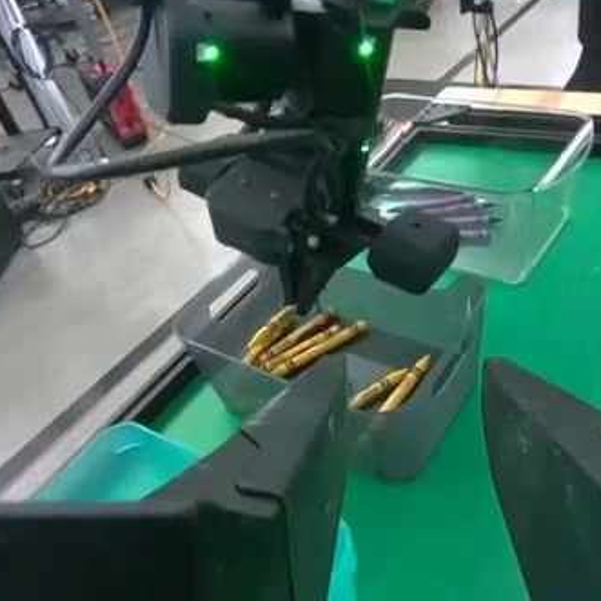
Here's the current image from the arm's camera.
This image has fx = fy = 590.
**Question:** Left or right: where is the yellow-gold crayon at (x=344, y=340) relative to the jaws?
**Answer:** left

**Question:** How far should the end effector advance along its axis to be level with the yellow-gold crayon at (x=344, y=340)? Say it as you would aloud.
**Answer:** thirty-four centimetres

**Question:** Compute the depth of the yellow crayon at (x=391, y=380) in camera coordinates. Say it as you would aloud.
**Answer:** forty-four centimetres

